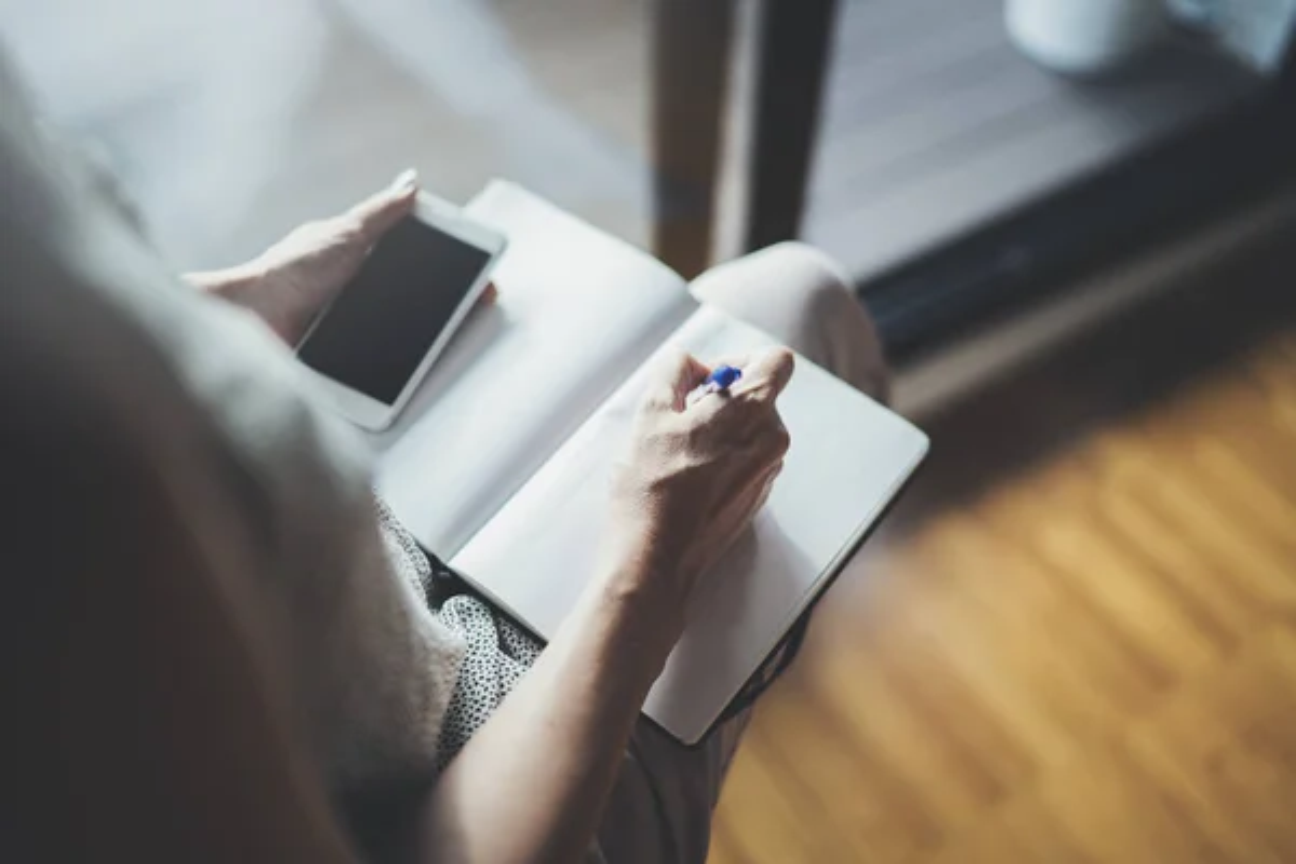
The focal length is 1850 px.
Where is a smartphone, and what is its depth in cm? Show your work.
Location: (400, 312)
Edges: (335, 405), (465, 217)
Size in pixels = √((465 - 335)² + (405 - 217)²) = 229 px
Physical size ≈ 12.4 cm
Distance from the camera = focal length · physical size / size in pixels = 1850 · 12.4 / 229 = 100.2 cm
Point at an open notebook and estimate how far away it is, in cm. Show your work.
Location: (571, 428)
Edges: (454, 342), (826, 584)
Size in pixels = √((826 - 454)² + (584 - 342)²) = 444 px
Physical size ≈ 23.5 cm
Distance from the camera = focal length · physical size / size in pixels = 1850 · 23.5 / 444 = 97.9 cm
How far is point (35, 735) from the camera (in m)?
0.612
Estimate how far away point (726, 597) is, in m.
0.935
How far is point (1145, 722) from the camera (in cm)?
133.6
